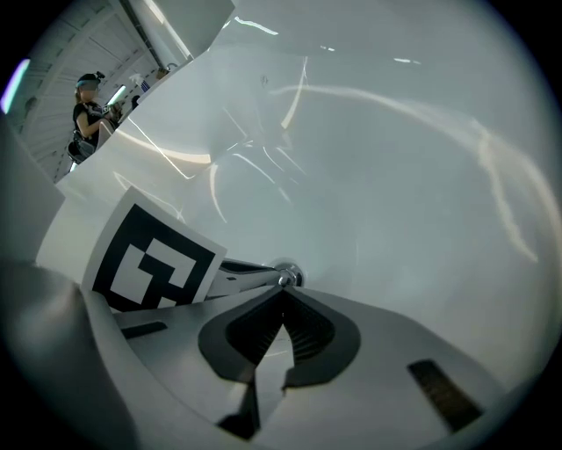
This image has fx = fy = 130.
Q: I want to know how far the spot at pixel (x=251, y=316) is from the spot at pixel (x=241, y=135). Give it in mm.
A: Approximately 620 mm
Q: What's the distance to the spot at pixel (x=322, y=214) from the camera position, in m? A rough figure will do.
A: Approximately 0.22 m
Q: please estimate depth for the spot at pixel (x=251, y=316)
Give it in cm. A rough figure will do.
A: Approximately 6 cm
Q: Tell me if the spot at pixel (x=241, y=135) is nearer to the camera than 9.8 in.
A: No
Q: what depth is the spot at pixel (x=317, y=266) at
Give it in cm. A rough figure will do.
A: Approximately 21 cm
